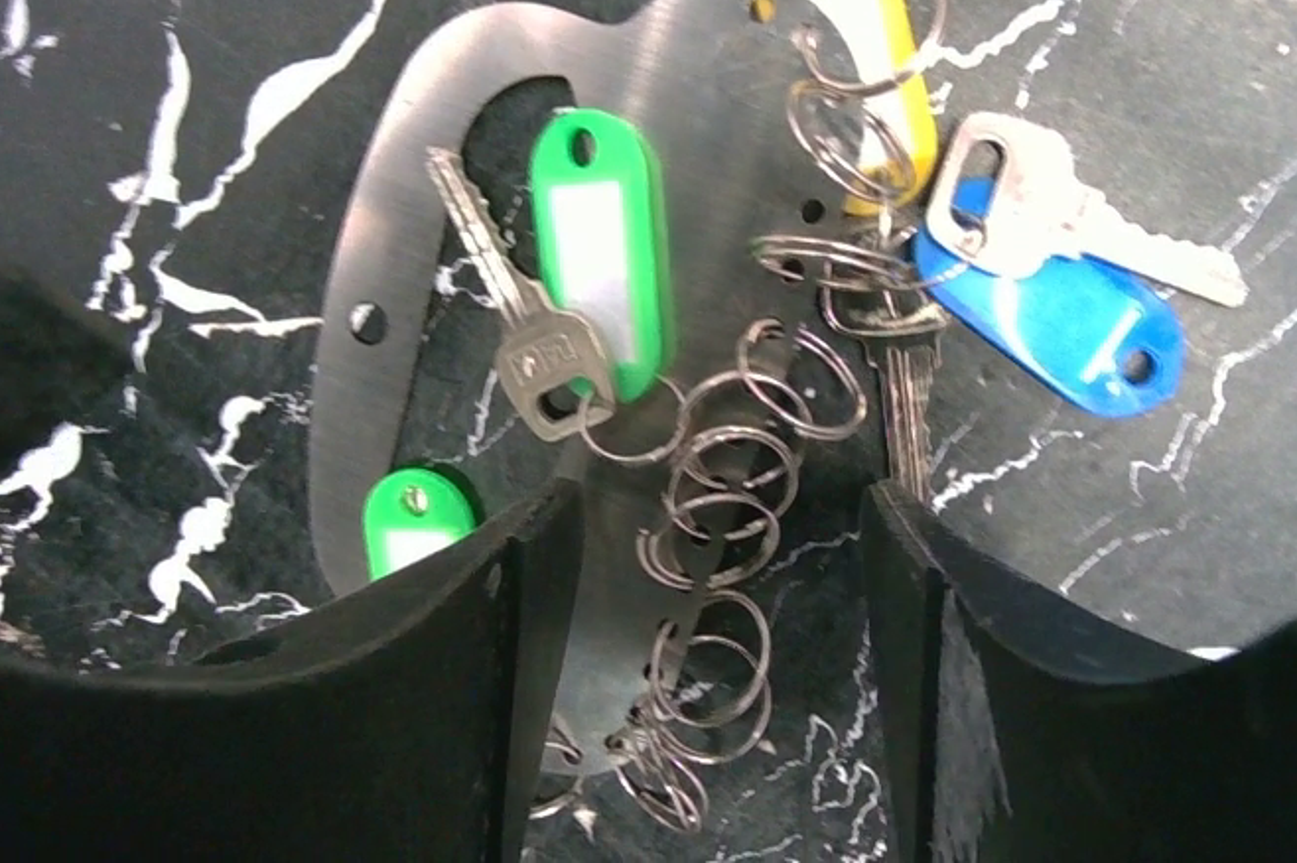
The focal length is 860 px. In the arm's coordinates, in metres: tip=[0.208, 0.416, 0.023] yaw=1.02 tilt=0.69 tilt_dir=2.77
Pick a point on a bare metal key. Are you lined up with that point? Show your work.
Bare metal key: at (548, 355)
Spot straight below the gripper: (720, 493)
Offset right in the picture ≈ -0.030 m
Offset up in the picture ≈ 0.025 m
Picture right, in the arm's axes = (cos(yaw), sin(yaw)) = (cos(1.02), sin(1.02)) = (0.523, 0.852)
Picture up, in the arm's axes = (-sin(yaw), cos(yaw)) = (-0.852, 0.523)
Move = offset right × picture right + offset up × picture up = -0.030 × (0.523, 0.852) + 0.025 × (-0.852, 0.523) = (-0.037, -0.012) m
New position = tip + move = (0.208, 0.416) + (-0.037, -0.012) = (0.171, 0.404) m
Distance to move = √((-0.037)² + (-0.012)²) = 0.039 m
Lined up (within 0.02 m)? 0.039 ≥ 0.02, so no
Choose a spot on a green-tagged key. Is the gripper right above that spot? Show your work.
Green-tagged key: at (414, 517)
Spot straight below the gripper: (720, 493)
Offset right in the picture ≈ -0.058 m
Offset up in the picture ≈ -0.006 m
Picture right, in the arm's axes = (cos(yaw), sin(yaw)) = (cos(1.02), sin(1.02)) = (0.523, 0.852)
Picture up, in the arm's axes = (-sin(yaw), cos(yaw)) = (-0.852, 0.523)
Move = offset right × picture right + offset up × picture up = -0.058 × (0.523, 0.852) + (-0.006) × (-0.852, 0.523) = (-0.025, -0.053) m
New position = tip + move = (0.208, 0.416) + (-0.025, -0.053) = (0.183, 0.363) m
Distance to move = √((-0.025)² + (-0.053)²) = 0.059 m
Lined up (within 0.02 m)? 0.059 ≥ 0.02, so no
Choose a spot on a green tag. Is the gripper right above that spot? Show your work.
Green tag: at (596, 174)
Spot straight below the gripper: (720, 493)
Offset right in the picture ≈ -0.020 m
Offset up in the picture ≈ 0.055 m
Picture right, in the arm's axes = (cos(yaw), sin(yaw)) = (cos(1.02), sin(1.02)) = (0.523, 0.852)
Picture up, in the arm's axes = (-sin(yaw), cos(yaw)) = (-0.852, 0.523)
Move = offset right × picture right + offset up × picture up = -0.020 × (0.523, 0.852) + 0.055 × (-0.852, 0.523) = (-0.057, 0.012) m
New position = tip + move = (0.208, 0.416) + (-0.057, 0.012) = (0.151, 0.428) m
Distance to move = √((-0.057)² + 0.012²) = 0.058 m
Lined up (within 0.02 m)? 0.058 ≥ 0.02, so no
